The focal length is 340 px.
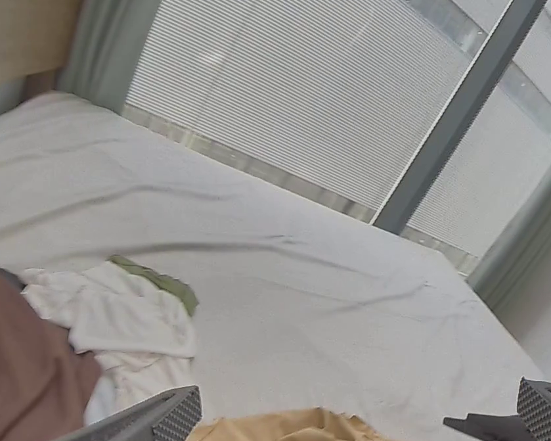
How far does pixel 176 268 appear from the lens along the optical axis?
68.9 cm

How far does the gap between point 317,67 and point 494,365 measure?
51.71 inches

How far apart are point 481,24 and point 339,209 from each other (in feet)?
3.84

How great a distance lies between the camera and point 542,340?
1.57 meters

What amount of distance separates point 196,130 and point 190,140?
0.05m

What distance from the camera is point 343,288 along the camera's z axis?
3.022 feet

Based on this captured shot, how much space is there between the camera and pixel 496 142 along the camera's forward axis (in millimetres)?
1484

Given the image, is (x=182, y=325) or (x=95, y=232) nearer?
(x=182, y=325)

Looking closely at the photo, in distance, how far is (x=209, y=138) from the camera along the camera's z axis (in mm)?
1415

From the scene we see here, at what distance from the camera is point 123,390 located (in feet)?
1.28

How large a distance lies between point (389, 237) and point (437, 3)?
110.8cm

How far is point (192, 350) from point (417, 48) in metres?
1.48

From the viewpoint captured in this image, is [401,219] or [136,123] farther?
[401,219]

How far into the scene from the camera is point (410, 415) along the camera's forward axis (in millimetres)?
583

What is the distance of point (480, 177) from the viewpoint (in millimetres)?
1566

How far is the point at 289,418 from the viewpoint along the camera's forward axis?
44.2 cm

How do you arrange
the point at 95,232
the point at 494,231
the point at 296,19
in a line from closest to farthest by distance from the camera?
the point at 95,232
the point at 296,19
the point at 494,231

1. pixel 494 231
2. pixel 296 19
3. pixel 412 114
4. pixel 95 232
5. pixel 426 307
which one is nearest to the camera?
pixel 95 232

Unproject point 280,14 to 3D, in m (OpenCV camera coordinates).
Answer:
(-0.010, -0.809, 1.229)

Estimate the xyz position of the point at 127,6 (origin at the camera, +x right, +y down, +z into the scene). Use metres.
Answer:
(-0.528, -0.703, 1.022)

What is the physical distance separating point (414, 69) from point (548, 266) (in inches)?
58.79

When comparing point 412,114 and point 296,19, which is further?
point 412,114

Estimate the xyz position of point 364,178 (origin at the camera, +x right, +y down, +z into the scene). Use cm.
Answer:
(43.0, -20.7, 160.9)
